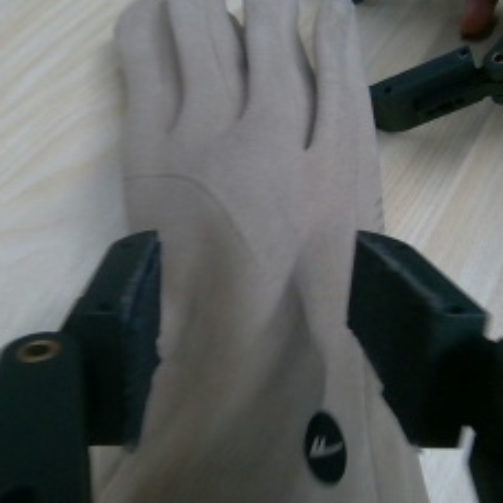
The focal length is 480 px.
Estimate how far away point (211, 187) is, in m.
0.164
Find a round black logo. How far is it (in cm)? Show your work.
Pixel: (323, 446)
Opposite edges: (304, 448), (343, 448)
Size in the image = 343 - 304 = 39 px
Real size ≈ 1.0 cm
Distance = focal length · real size / size in the image = 480 · 1.0 / 39 = 12.3 cm
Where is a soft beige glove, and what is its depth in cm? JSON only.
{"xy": [251, 176], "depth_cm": 16.5}
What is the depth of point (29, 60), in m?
0.193
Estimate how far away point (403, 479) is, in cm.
12.1
